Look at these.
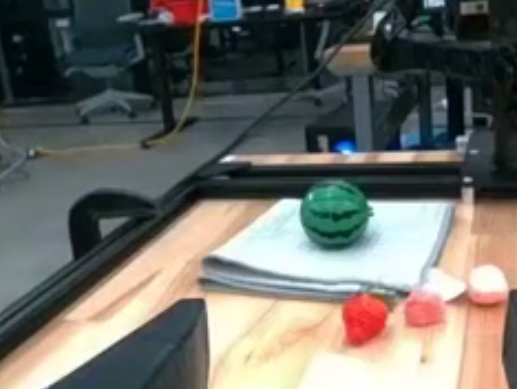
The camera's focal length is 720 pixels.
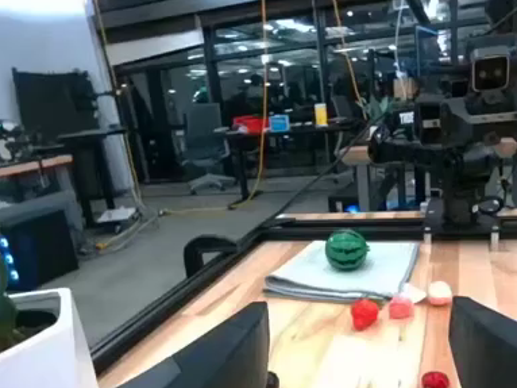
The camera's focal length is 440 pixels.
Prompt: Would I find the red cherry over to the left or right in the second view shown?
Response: right

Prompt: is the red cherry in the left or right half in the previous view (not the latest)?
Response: right

